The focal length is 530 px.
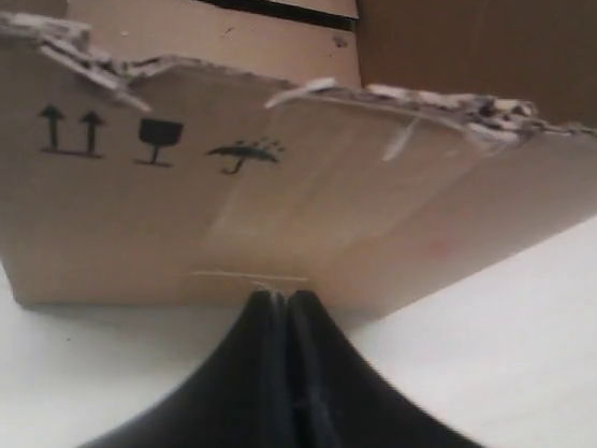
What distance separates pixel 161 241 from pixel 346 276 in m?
0.089

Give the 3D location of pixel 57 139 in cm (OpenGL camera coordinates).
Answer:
(-5.6, 2.0, -12.1)

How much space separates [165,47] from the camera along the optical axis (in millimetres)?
328

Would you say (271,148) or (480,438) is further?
(480,438)

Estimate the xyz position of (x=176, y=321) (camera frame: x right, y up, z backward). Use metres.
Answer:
(-0.062, -0.050, -0.272)

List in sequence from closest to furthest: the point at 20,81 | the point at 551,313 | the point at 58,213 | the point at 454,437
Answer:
the point at 454,437, the point at 20,81, the point at 58,213, the point at 551,313

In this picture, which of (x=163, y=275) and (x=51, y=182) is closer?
(x=51, y=182)

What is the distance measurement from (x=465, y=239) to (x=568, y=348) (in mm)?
196

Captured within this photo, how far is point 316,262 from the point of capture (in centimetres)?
21.7

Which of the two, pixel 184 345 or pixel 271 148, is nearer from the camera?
pixel 271 148

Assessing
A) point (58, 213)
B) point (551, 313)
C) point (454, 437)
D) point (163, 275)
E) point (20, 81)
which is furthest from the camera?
point (551, 313)

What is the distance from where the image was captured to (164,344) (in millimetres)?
265

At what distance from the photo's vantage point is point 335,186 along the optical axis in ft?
0.497

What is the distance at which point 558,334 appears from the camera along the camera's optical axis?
348 mm

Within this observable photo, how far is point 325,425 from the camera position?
0.066m

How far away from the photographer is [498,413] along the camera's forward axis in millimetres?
311

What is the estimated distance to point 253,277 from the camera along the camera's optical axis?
0.763 feet

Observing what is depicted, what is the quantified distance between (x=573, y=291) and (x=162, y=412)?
1.192 feet

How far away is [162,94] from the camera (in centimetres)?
10.8

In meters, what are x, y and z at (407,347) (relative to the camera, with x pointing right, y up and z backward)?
(0.063, -0.071, -0.310)

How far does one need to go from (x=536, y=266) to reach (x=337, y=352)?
1.039 feet

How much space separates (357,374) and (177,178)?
8.0 centimetres

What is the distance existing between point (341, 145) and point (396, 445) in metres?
0.082
